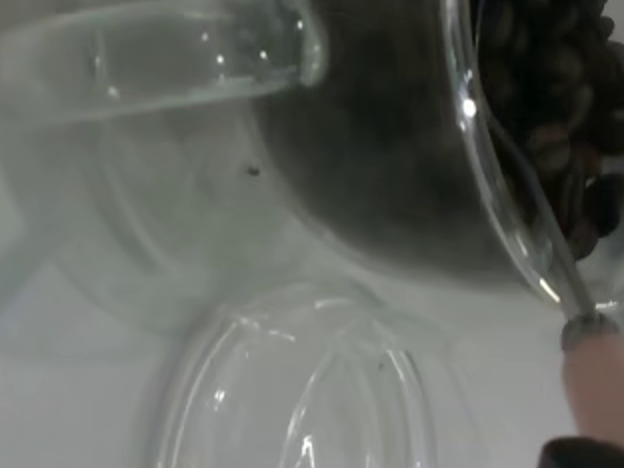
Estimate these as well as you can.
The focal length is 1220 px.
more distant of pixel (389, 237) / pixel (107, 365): Pixel (107, 365)
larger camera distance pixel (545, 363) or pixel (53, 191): Pixel (545, 363)
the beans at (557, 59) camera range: 20.0 cm
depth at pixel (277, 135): 18.3 cm
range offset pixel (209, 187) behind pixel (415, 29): 7.6 cm
